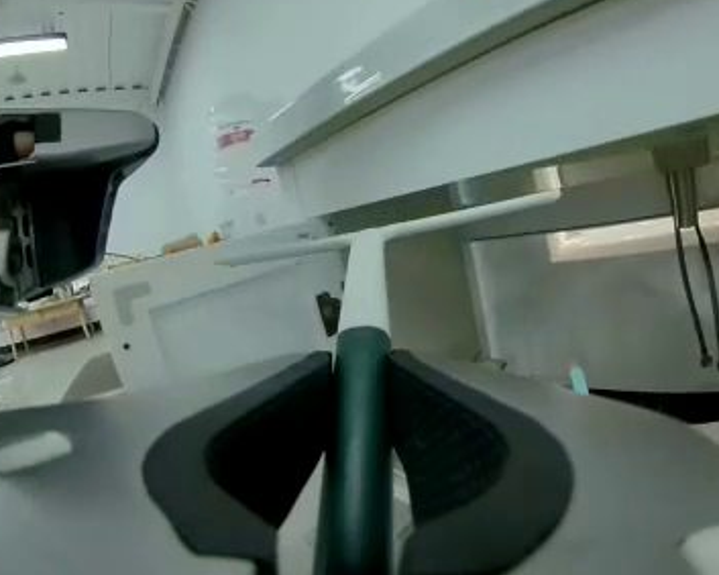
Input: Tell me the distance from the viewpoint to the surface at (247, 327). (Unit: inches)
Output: 14.7 in
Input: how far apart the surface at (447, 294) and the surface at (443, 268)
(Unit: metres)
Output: 0.061 m
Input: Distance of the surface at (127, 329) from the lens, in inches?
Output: 11.4 in
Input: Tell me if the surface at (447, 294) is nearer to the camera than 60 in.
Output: yes
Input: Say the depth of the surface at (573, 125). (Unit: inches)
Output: 6.3 in
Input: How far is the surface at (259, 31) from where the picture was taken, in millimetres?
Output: 1129 mm
